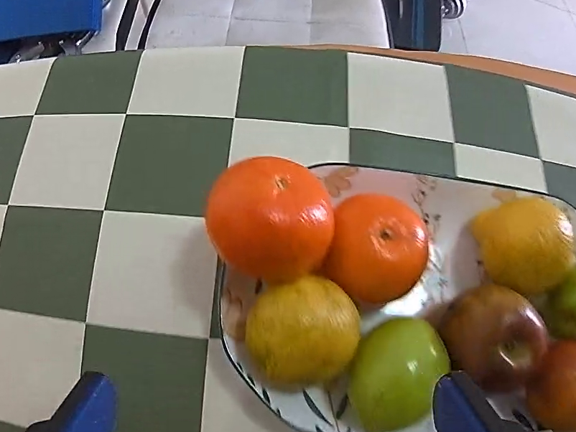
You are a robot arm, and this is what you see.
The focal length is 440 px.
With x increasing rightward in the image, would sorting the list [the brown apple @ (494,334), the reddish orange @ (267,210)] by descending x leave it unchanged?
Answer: Yes.
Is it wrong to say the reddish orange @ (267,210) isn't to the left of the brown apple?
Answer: Yes.
